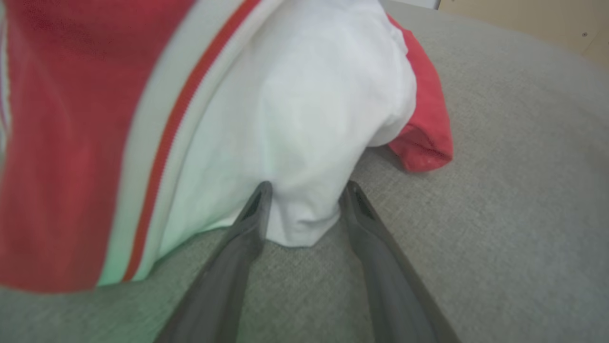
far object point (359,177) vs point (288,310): point (359,177)
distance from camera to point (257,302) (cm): 7.8
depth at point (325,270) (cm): 8.7
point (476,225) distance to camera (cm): 10.6
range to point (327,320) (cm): 7.7
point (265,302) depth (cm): 7.9
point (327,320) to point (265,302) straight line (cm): 2.2
